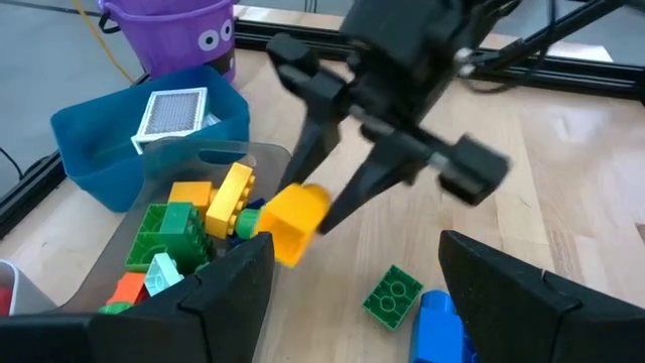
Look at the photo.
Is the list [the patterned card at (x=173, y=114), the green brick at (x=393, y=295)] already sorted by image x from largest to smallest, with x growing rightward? no
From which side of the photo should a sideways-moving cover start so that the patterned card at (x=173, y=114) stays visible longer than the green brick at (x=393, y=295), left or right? right
